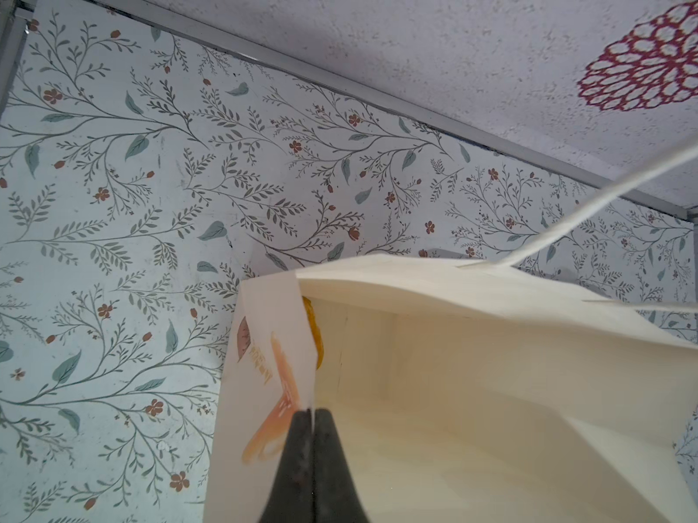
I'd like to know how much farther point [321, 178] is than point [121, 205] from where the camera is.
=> Approx. 9.1 cm.
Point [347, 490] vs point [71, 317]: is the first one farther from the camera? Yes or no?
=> No.
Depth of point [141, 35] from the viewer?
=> Approx. 30.4 cm.
